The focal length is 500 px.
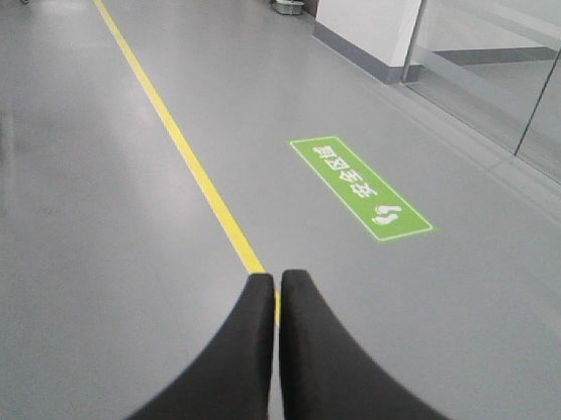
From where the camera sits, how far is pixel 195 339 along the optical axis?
132.8cm

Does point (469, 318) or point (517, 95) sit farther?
point (517, 95)

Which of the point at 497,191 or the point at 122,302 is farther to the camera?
the point at 497,191

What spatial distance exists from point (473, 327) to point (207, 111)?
1563 mm

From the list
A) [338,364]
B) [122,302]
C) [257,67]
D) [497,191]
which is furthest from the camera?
[257,67]

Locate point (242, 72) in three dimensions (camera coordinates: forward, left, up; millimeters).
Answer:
(2935, 229, 824)

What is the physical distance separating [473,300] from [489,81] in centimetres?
144.3

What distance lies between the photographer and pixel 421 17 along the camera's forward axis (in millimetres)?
2890

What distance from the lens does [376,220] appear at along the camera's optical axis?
1874 mm

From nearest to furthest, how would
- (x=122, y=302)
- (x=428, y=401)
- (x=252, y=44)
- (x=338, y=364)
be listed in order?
(x=338, y=364) < (x=428, y=401) < (x=122, y=302) < (x=252, y=44)

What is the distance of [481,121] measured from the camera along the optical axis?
2.654 metres

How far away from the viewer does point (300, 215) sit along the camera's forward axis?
72.18 inches

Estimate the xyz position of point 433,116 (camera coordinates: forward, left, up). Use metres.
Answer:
(2.777, -0.853, 0.524)

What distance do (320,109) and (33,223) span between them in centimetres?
155.4

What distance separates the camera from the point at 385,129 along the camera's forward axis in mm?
2550

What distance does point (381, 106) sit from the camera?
2787mm

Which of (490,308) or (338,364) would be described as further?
(490,308)

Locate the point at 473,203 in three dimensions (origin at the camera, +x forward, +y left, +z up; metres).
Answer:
(2.066, -0.793, 0.028)

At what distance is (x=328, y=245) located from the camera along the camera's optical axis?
5.606 feet

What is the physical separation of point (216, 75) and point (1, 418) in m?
2.152

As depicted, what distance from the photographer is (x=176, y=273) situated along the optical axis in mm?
1516

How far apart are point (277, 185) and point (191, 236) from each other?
470 millimetres

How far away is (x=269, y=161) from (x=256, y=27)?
6.488ft
